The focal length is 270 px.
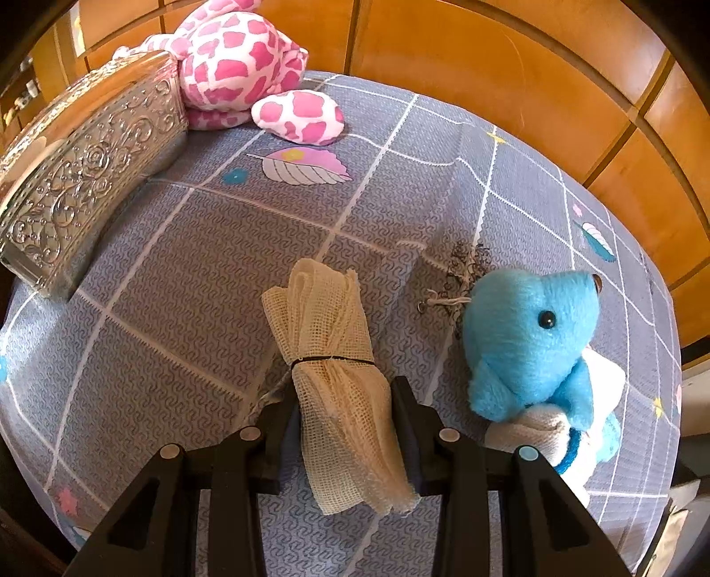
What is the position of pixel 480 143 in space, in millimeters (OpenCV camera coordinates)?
(137, -172, 221)

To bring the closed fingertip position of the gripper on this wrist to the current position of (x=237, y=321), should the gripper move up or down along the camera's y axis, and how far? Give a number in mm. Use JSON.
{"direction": "up", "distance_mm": 30}

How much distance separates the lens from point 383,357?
0.434 feet

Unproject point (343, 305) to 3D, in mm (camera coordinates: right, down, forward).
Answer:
(-2, -2, 112)

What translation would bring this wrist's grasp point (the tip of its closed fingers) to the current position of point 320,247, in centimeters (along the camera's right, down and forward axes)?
(-1.7, -7.2, 2.3)

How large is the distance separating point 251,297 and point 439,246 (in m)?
0.12

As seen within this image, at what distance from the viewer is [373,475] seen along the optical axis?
75mm

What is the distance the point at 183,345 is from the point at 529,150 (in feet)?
1.30

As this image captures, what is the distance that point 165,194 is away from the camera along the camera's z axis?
6.08 inches

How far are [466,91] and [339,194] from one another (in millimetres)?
276

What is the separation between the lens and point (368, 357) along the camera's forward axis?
0.11m

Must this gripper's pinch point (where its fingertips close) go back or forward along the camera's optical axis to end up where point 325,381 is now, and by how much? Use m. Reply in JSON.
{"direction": "back", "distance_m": 0.038}

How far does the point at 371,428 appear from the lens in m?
0.08

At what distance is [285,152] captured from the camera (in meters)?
0.18

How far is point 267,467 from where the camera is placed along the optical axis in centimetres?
6.7

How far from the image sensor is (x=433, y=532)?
3.84 inches

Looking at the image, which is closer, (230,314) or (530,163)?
(230,314)

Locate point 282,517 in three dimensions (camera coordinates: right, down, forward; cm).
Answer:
(-2.9, 9.3, 9.4)

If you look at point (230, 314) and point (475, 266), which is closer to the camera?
point (230, 314)

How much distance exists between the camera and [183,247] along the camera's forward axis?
5.58 inches

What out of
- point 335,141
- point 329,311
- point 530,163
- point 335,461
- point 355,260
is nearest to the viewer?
point 335,461

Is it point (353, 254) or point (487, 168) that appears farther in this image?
point (487, 168)

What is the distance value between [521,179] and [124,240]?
0.35m

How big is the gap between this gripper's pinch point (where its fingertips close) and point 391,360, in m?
0.02

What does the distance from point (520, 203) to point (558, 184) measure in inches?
4.37

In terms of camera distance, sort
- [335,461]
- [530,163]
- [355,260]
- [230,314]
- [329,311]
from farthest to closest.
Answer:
[530,163] > [355,260] > [230,314] > [329,311] > [335,461]

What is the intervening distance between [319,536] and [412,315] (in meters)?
0.12
